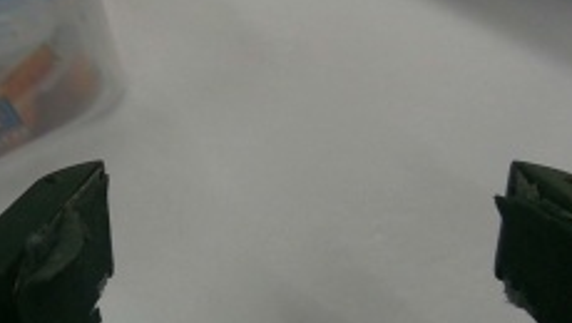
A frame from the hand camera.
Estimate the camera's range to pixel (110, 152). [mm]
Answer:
Approx. 184 millimeters
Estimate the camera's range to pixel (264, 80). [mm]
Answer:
Approx. 201 millimeters
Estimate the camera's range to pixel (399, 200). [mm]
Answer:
Approx. 178 millimeters
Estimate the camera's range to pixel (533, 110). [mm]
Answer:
Approx. 197 millimeters
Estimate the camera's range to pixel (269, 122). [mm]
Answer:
Approx. 192 millimeters
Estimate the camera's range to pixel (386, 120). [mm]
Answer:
Approx. 193 millimeters
